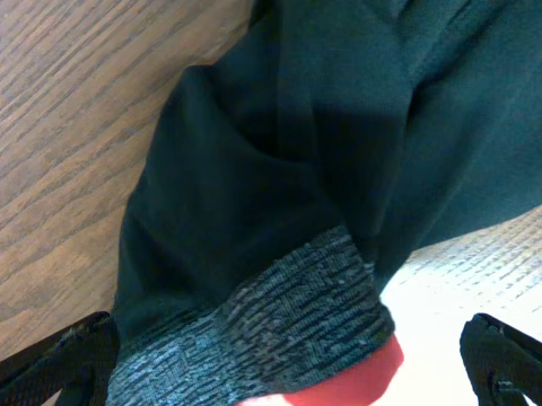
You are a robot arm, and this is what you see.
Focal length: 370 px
Query: From where the camera is, is the spot at pixel (x=174, y=144) the more distant one compared to the spot at pixel (x=365, y=328)?
Result: yep
Query: From where the camera is, is the spot at pixel (x=115, y=309) the more distant one compared to the spot at pixel (x=97, y=59)?
Result: nope
Query: From where the camera is, is the spot at pixel (x=383, y=291) the more distant one compared to the spot at pixel (x=36, y=86)?
Result: nope
Query: Range to the spot at pixel (x=114, y=307) (mm)? No need to be exact. Don't use digits.
Result: one hundred sixty-three millimetres
Query: I want to know how far the spot at pixel (x=383, y=291) is from the spot at pixel (x=97, y=59). Give it in mm. No need to be exact. Don't use digits.
Result: one hundred eighty-two millimetres
Query: how far the spot at pixel (x=115, y=309) from the spot at pixel (x=36, y=86)
Give it in mm. No need to be exact. Don't use digits.
Result: one hundred twenty-nine millimetres
